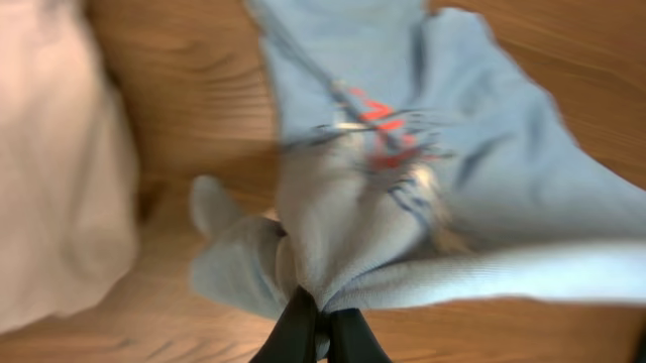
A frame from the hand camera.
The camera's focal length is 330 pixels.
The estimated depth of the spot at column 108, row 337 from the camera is 12.0in.
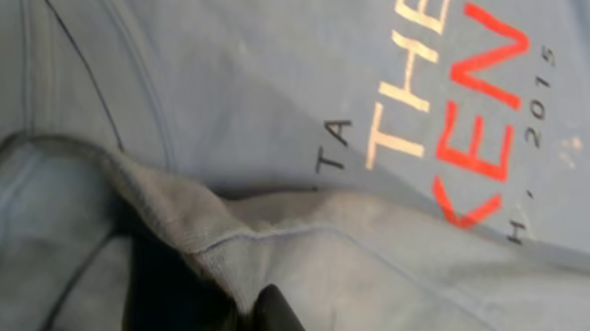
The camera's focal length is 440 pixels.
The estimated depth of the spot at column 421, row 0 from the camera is 8.3in.
